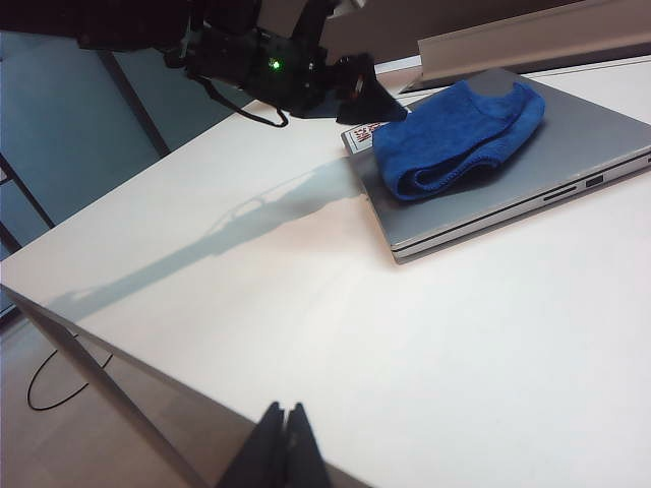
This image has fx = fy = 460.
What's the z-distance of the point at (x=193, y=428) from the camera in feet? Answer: 4.4
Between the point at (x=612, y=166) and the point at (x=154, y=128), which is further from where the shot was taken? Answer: point at (x=154, y=128)
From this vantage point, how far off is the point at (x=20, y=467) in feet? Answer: 4.8
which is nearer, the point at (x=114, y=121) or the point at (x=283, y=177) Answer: point at (x=283, y=177)
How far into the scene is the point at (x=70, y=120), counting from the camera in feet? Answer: 8.2
